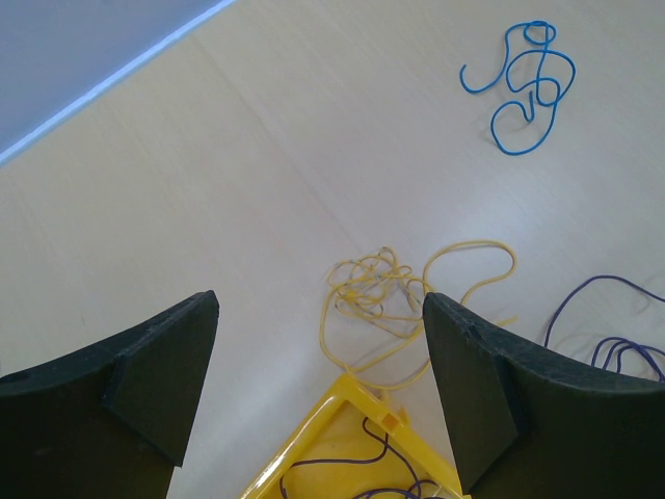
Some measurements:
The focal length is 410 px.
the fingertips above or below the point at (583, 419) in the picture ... above
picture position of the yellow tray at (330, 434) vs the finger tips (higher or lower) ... lower
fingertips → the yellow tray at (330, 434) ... 0.168 metres
